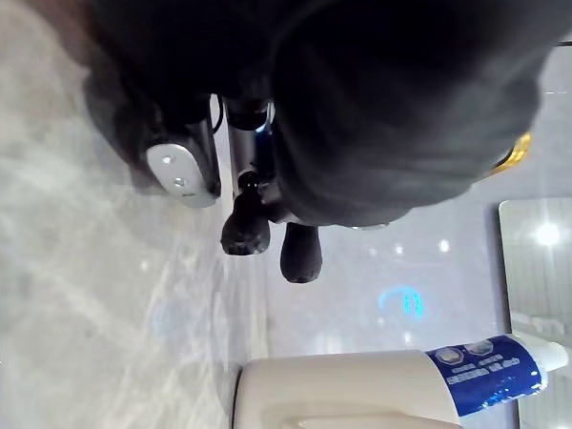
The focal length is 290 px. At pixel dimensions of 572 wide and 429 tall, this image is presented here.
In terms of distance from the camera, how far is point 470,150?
6.1 cm

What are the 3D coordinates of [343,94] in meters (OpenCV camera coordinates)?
(0.011, -0.023, 0.057)

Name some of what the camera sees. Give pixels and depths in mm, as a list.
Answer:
- mug [359, 400]: 171 mm

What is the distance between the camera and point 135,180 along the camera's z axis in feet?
0.29

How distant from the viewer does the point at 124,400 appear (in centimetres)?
6.7

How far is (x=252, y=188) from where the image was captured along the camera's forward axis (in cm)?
10.3

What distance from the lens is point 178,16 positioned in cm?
6.0

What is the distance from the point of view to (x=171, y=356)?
3.64 inches

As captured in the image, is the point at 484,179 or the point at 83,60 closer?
the point at 83,60

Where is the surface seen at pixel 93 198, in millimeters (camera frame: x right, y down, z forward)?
(-40, -3, 62)

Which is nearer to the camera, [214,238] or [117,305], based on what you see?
[117,305]

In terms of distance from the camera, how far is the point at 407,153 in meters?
0.06

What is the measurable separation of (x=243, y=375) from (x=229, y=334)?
4.0 cm

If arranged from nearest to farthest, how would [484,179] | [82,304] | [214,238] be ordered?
[82,304], [214,238], [484,179]

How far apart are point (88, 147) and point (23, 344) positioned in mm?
38

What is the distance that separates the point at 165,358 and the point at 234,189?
0.195ft

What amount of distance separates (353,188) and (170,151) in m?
0.05

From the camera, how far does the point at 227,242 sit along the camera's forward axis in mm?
96
